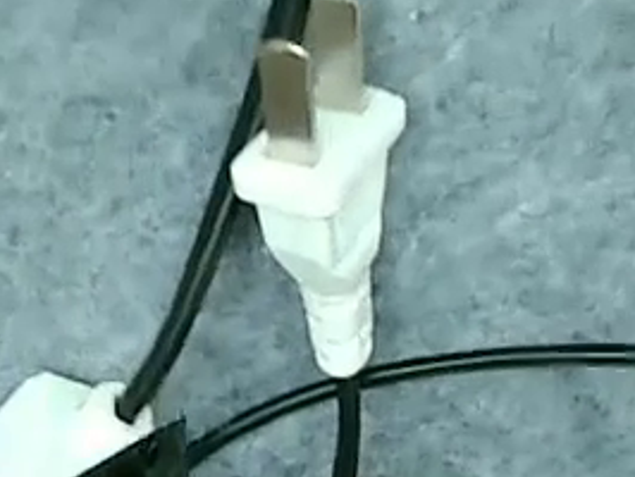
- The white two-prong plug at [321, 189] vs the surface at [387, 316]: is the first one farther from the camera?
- nope
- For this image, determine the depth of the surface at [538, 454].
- 18.0 cm
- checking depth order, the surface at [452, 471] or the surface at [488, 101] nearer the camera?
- the surface at [488, 101]
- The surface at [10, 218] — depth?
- 14.6 cm
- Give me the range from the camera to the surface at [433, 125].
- 14.6 cm
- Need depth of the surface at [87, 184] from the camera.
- 14.4 cm
